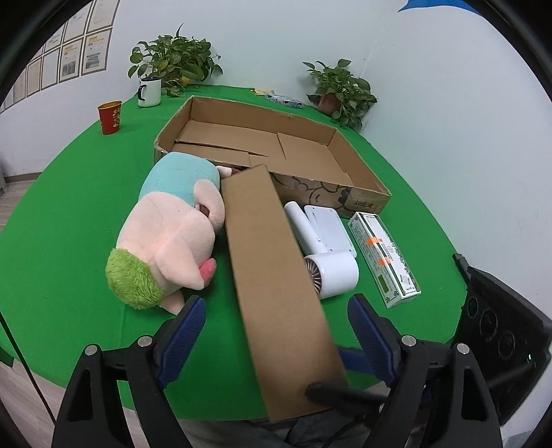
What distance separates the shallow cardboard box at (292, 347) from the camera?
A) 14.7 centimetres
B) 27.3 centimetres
A
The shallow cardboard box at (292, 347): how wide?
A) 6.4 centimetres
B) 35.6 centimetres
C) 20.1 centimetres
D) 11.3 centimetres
A
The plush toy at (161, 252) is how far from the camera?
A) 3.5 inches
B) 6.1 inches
B
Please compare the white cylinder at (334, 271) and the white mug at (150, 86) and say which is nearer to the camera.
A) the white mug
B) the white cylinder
B
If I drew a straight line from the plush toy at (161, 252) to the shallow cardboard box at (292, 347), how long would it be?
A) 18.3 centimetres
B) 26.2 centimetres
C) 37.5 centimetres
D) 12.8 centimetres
D
